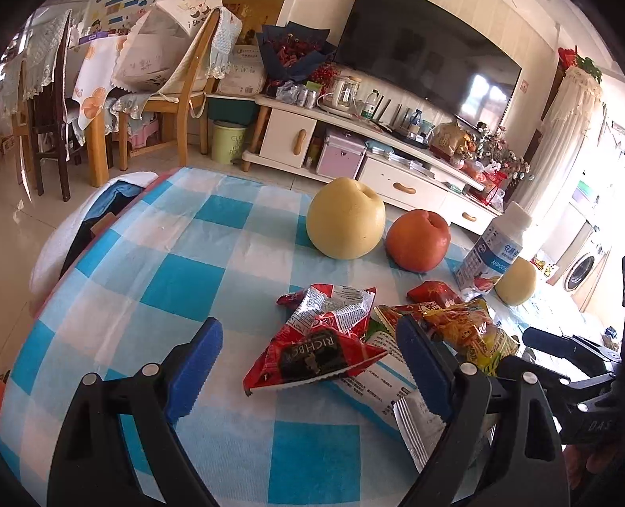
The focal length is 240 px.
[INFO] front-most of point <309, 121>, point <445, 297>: Point <445, 297>.
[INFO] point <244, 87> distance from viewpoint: 109.1 centimeters.
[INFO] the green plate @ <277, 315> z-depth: Green plate not found.
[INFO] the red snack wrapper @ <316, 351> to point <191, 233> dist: 16.6 centimeters.
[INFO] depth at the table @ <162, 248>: 18.8 centimeters.
